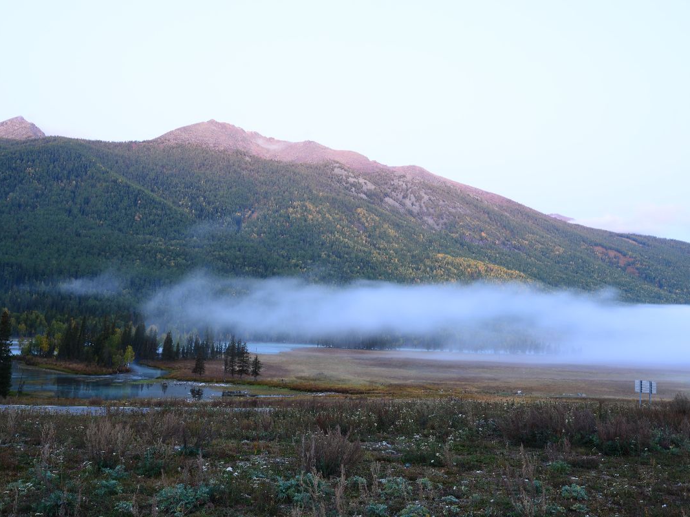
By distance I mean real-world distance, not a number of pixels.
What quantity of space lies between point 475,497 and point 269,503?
136 inches

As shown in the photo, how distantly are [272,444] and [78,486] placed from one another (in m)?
5.95

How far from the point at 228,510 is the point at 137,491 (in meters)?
1.85

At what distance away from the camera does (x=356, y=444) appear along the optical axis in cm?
1143

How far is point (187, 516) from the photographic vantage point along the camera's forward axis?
801cm

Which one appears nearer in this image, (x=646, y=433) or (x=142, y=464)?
(x=142, y=464)

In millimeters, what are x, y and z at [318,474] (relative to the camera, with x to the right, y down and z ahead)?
(-502, 4064, 9832)

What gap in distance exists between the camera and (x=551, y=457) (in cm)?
1255

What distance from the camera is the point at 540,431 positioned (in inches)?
607

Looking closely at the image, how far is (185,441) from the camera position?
1268 cm

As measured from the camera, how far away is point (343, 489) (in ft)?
26.8

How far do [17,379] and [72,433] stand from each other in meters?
66.7

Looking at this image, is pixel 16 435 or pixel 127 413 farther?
pixel 127 413

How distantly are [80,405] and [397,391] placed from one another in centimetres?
4318

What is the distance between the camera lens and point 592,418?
15.8 metres

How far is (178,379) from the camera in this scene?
78479 millimetres

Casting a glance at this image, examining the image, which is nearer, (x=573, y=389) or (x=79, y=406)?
(x=79, y=406)

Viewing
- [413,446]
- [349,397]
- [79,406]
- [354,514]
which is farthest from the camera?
[349,397]

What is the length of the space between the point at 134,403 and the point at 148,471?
20.6 m

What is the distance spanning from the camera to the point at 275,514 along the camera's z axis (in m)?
8.26

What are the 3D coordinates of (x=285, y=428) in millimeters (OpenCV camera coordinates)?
(-1877, 5375, 16428)

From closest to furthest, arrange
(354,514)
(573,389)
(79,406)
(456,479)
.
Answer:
(354,514)
(456,479)
(79,406)
(573,389)

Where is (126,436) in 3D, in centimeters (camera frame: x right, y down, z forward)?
(-513, 419, 1217)
